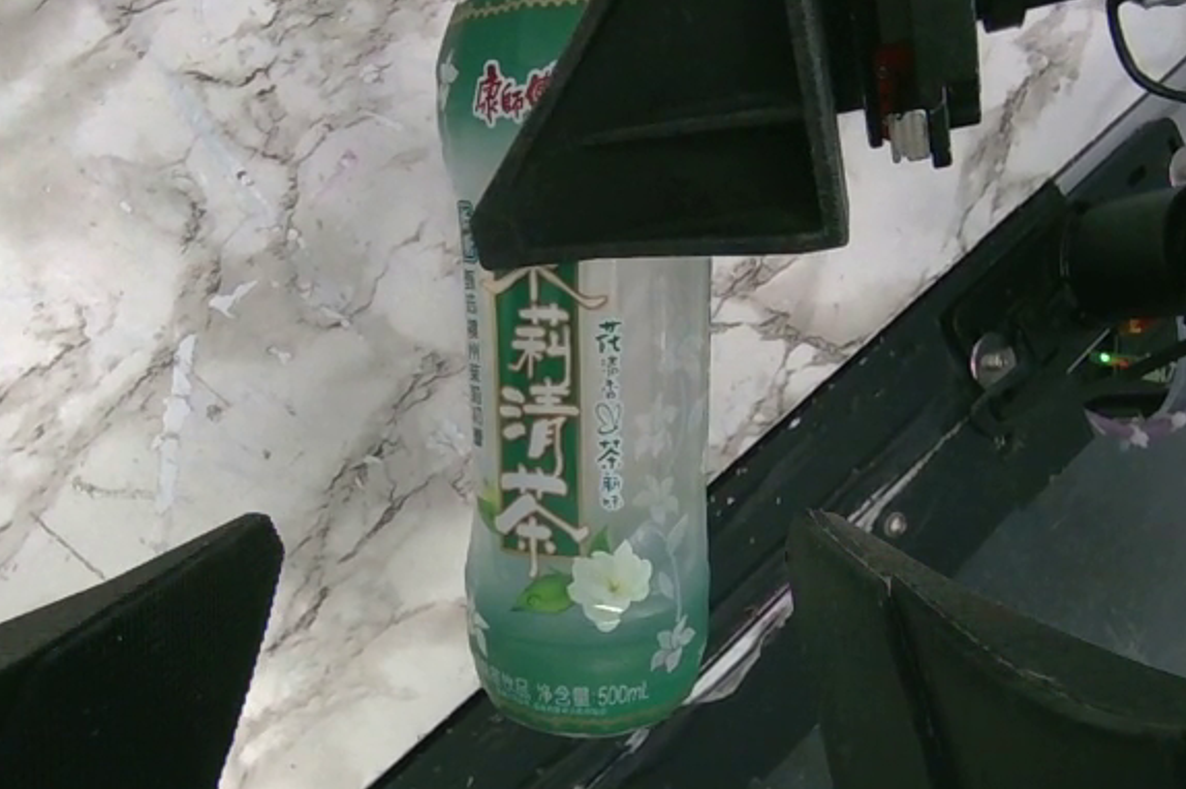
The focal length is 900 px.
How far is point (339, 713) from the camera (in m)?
0.336
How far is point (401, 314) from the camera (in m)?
0.339
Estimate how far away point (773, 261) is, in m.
0.403
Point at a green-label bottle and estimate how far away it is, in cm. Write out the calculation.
Pixel: (587, 329)
Endpoints: (467, 329), (707, 315)
Size in the image = √((707 - 467)² + (329 - 315)²) = 240 px
Actual size ≈ 5.6 cm
Depth = focal length · actual size / size in the image = 900 · 5.6 / 240 = 21.0 cm
